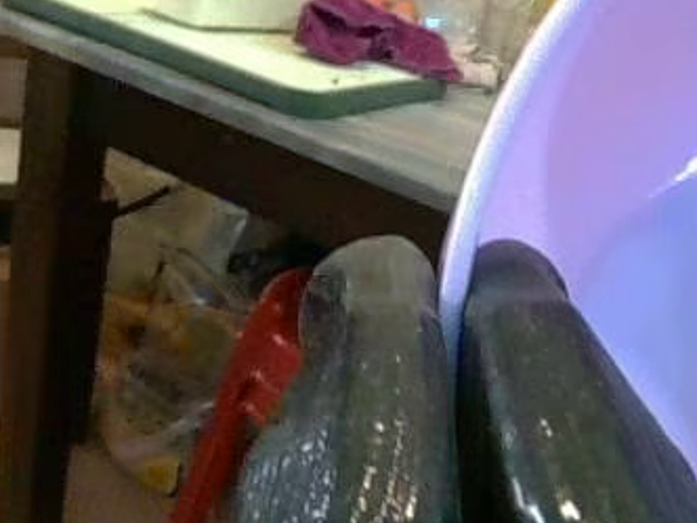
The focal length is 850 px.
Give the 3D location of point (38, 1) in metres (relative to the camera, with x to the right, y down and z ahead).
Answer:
(-0.292, -0.245, 0.792)

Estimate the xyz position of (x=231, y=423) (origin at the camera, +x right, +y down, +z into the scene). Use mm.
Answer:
(-125, 173, 920)

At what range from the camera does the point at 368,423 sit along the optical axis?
0.063m

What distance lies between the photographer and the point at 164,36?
74.7 centimetres

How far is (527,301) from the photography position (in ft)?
0.255

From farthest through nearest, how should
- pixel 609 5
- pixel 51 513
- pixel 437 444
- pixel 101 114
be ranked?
pixel 51 513 > pixel 101 114 > pixel 609 5 > pixel 437 444

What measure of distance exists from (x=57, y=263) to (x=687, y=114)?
84.9cm

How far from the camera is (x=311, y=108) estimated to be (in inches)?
27.17

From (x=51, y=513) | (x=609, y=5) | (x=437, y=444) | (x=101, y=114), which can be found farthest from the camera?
(x=51, y=513)

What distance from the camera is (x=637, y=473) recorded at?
62mm

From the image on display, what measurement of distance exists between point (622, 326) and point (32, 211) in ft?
2.756

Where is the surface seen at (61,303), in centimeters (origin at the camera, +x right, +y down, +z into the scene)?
(-31.0, 4.5, 92.0)

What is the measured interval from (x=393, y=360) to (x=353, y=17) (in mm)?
814

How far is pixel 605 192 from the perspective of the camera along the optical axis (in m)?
0.120

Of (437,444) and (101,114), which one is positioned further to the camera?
(101,114)

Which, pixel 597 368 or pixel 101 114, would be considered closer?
pixel 597 368

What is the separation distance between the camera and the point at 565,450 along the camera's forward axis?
0.062m

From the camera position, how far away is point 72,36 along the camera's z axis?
764 millimetres

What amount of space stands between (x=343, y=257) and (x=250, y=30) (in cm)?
83.5

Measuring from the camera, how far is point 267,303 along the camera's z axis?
92.8 cm

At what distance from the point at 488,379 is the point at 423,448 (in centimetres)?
1.2

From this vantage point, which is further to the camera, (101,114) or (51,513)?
(51,513)
